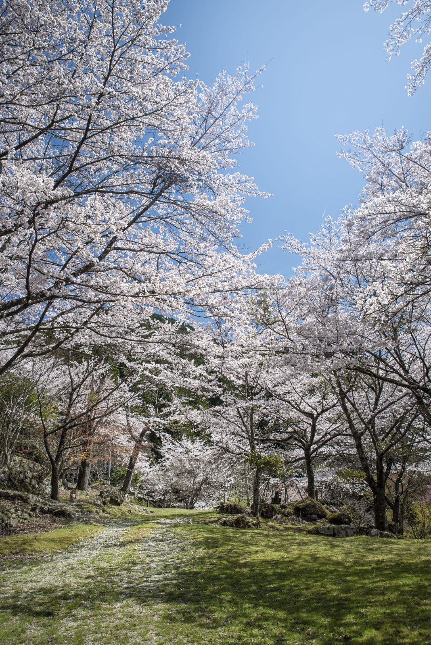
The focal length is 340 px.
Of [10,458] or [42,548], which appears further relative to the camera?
[10,458]

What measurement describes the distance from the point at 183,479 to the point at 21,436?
8914 mm

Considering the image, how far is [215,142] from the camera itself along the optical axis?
5367 mm

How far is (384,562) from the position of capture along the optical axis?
4992mm

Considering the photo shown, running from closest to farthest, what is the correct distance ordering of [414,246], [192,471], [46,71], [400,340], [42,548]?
[46,71] < [414,246] < [42,548] < [400,340] < [192,471]

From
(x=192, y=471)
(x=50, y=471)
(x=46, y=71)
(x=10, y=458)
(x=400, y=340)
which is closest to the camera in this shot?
(x=46, y=71)

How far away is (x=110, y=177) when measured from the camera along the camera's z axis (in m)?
5.37

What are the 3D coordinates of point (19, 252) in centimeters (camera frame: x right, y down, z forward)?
(-246, -88, 424)

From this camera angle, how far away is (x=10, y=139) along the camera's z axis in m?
4.67

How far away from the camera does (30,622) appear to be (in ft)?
10.5

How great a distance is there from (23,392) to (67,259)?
8.91m

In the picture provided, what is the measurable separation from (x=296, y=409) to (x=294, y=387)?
702 millimetres

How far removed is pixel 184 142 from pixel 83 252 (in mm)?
2053

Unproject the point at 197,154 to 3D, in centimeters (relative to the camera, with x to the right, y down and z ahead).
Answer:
(-24, -223, 447)

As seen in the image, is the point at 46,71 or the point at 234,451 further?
the point at 234,451

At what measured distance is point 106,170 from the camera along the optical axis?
5461 millimetres

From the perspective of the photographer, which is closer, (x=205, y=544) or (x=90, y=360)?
(x=205, y=544)

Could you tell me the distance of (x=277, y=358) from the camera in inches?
274

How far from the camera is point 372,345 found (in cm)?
553

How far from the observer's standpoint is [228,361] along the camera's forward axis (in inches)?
411

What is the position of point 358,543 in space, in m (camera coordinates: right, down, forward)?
(2.97, 4.59, 7.00)

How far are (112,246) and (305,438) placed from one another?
372 inches

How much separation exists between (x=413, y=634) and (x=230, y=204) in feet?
16.4
